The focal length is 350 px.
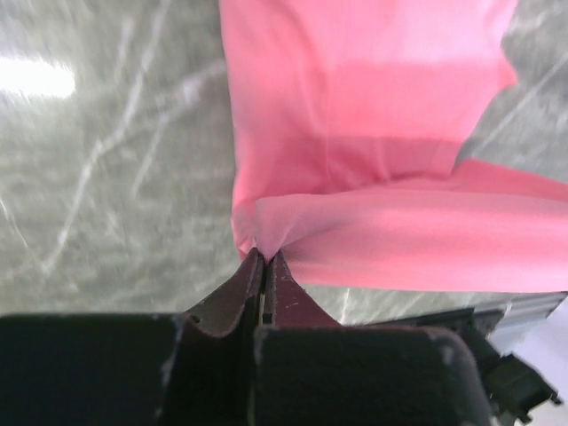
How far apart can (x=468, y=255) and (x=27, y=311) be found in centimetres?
30.2

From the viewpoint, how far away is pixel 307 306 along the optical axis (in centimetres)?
8.6

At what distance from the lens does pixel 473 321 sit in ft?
1.799

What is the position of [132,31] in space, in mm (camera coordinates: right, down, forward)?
(-77, -95, 177)

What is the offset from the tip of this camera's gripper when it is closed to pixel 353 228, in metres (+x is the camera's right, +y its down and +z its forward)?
(0.039, -0.012, 0.012)

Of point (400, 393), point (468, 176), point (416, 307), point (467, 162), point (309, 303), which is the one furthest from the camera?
point (416, 307)

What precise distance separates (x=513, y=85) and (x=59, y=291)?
1.316 ft

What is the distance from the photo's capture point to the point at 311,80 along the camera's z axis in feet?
0.732

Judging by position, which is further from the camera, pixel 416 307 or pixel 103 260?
pixel 416 307

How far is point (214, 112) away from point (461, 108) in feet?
0.654

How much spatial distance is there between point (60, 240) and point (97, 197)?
0.042 metres

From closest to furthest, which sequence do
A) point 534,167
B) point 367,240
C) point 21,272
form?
point 367,240
point 21,272
point 534,167

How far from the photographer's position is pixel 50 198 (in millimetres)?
214

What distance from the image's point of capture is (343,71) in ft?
0.751

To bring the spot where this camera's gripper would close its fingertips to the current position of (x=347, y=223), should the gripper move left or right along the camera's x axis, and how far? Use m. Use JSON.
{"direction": "right", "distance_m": 0.036}

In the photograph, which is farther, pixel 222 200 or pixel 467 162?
pixel 467 162

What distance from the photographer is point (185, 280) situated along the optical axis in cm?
29.5

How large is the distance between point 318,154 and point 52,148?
169mm

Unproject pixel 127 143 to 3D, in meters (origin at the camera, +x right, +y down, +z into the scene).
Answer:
(-0.094, -0.044, 0.210)

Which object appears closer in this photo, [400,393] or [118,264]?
[400,393]

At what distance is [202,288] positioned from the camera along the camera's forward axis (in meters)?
0.309

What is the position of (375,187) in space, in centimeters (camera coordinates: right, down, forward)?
(7.4, -2.2, 27.5)

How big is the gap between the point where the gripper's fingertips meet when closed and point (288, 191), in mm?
113

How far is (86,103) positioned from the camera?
0.190 meters

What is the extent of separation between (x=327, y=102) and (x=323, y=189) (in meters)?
0.064

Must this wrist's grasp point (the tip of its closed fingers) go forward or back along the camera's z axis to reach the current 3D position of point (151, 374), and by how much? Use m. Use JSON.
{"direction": "back", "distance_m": 0.117}

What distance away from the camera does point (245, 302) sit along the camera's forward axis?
0.088 m
